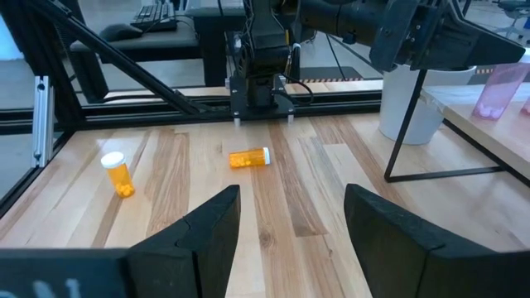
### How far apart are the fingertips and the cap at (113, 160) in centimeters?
roughly 30.7 centimeters

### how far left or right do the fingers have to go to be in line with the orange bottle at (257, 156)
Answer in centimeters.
My estimate is 2.9 centimeters left.

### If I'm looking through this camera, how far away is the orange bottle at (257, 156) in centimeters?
Roughly 41.8 centimeters.

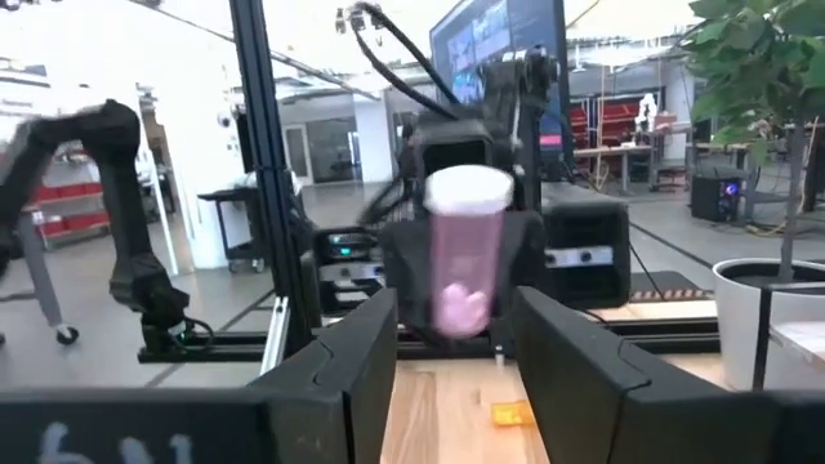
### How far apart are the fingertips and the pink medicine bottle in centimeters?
roughly 5.6 centimeters

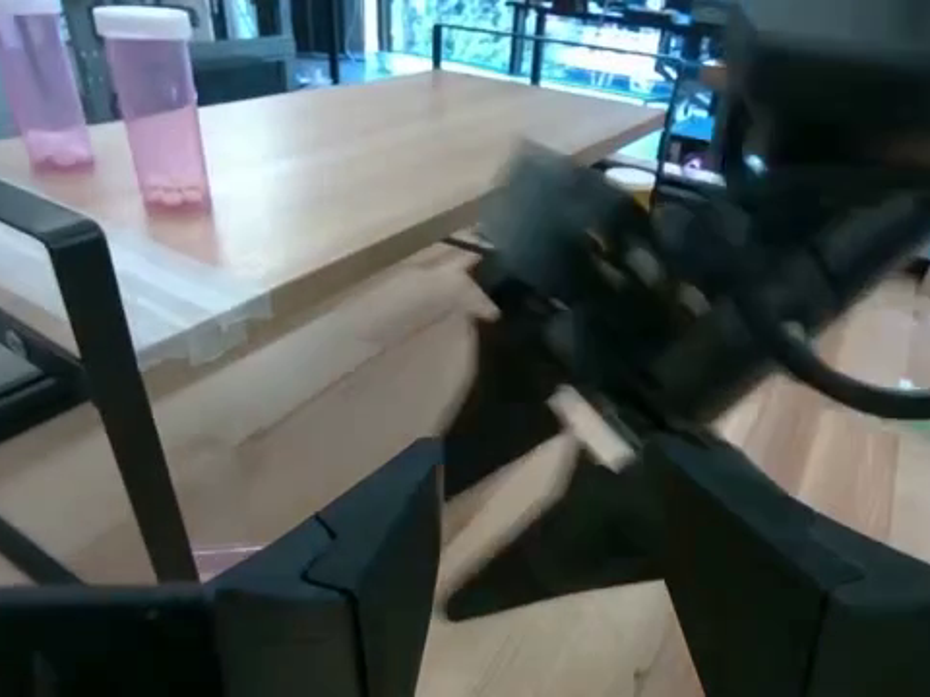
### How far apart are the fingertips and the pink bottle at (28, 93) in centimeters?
roughly 24.0 centimeters

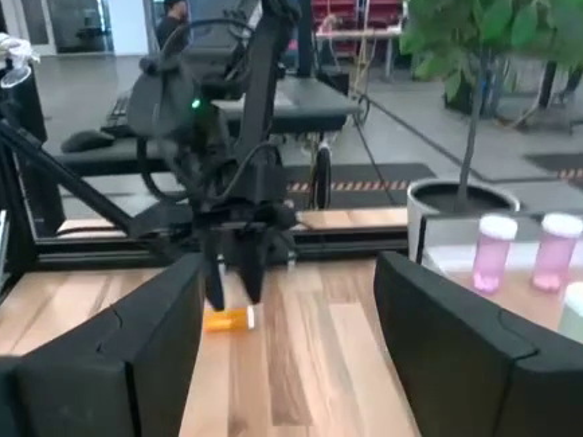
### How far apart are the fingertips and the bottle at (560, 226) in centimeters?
roughly 32.9 centimeters

